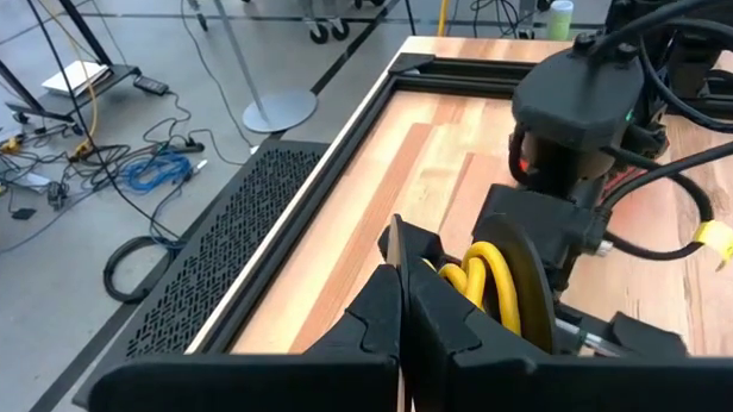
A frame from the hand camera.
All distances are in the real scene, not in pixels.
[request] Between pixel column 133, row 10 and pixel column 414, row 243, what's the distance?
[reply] 4.18 m.
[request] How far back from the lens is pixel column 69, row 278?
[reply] 1.46 m.
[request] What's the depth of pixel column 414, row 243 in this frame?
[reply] 0.26 m.
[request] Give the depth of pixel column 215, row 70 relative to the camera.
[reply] 2.49 m.
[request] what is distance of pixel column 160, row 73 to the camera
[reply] 2.59 m.
